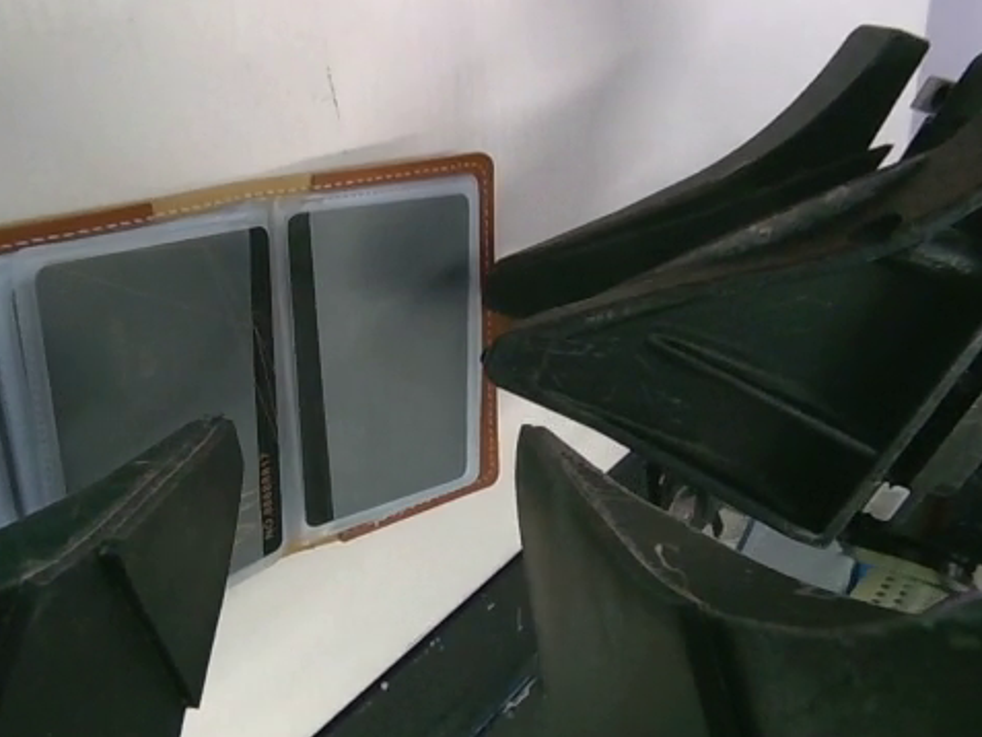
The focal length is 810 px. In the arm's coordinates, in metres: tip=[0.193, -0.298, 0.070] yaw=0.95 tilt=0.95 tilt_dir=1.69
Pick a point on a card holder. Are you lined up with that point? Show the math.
Card holder: pixel (303, 307)
Going straight down, the gripper lands at: (218, 367)
Gap right in the image ≈ 0.025 m
Gap up in the image ≈ 0.009 m
Image right, in the arm's axes = (cos(yaw), sin(yaw)) = (cos(0.95), sin(0.95)) = (0.582, 0.813)
Image up, in the arm's axes = (-sin(yaw), cos(yaw)) = (-0.813, 0.582)
Move = gap right * image right + gap up * image up = 0.025 * (0.582, 0.813) + 0.009 * (-0.813, 0.582) = (0.007, 0.026) m
Goal = tip + move = (0.193, -0.298) + (0.007, 0.026) = (0.200, -0.272) m
Length of the move = sqrt(0.007^2 + 0.026^2) = 0.027 m
Lined up (within 0.02 m)? 0.027 >= 0.02, so no
